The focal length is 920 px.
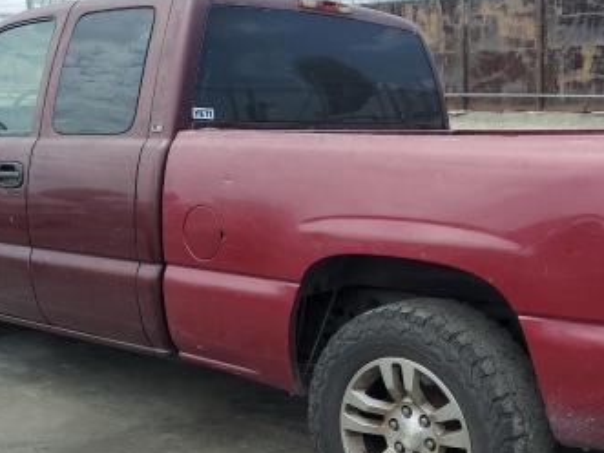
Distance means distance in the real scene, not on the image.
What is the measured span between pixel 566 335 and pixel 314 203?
3.11 ft

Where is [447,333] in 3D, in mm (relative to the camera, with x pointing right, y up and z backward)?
(426, -312, -2650)

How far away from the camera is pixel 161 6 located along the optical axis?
12.2 feet

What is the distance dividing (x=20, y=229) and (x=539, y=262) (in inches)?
98.6

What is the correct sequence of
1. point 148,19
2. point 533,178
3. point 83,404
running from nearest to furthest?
point 533,178
point 148,19
point 83,404

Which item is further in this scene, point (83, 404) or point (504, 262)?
point (83, 404)

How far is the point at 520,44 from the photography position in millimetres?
18210

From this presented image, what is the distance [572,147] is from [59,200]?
2254 millimetres

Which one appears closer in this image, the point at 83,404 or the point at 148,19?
the point at 148,19

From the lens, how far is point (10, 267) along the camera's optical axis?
4.21m

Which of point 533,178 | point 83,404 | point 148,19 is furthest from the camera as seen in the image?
point 83,404

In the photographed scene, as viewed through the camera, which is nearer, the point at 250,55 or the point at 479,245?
the point at 479,245

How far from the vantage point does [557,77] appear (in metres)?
17.8

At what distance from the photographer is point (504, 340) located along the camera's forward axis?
8.66ft

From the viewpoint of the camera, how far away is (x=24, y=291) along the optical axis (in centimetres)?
417

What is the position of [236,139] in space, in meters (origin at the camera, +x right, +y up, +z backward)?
(-0.23, 0.30, -3.27)

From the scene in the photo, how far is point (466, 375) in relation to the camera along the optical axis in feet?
8.48

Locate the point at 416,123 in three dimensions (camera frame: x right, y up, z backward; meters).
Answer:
(0.56, 0.50, -4.43)

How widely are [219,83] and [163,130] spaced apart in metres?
0.31

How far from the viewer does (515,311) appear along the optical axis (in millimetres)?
2533

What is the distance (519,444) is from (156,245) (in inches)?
63.5

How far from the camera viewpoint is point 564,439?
8.24 ft

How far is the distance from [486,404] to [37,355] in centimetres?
348
